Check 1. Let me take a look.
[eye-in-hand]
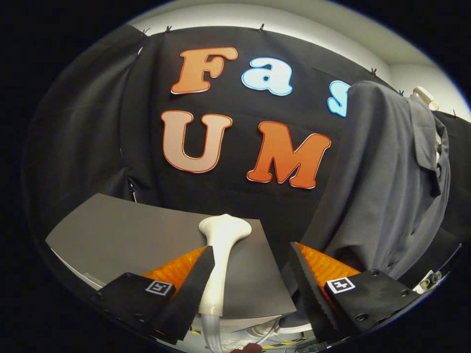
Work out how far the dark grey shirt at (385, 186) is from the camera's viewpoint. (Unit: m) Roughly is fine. 0.11
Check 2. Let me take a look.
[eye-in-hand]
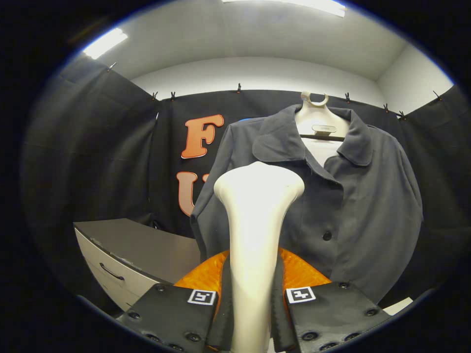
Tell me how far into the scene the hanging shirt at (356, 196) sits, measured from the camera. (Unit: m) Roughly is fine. 0.22
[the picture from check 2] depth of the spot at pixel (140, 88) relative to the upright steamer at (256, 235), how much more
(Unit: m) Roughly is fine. 0.78
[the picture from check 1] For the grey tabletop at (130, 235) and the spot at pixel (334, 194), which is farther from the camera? grey tabletop at (130, 235)
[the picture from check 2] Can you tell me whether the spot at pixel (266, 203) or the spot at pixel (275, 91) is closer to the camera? spot at pixel (266, 203)
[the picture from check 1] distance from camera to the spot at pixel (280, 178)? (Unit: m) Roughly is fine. 0.82
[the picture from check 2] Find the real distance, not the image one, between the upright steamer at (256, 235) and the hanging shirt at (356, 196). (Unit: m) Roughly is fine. 0.22
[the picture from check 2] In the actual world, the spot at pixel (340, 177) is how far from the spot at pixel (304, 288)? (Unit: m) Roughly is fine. 0.24
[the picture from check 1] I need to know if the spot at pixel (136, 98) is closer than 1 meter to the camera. Yes
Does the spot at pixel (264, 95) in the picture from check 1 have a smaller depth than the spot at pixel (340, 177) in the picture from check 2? No
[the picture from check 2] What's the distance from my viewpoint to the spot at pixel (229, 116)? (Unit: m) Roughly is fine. 1.04
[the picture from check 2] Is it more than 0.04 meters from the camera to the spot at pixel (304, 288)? Yes
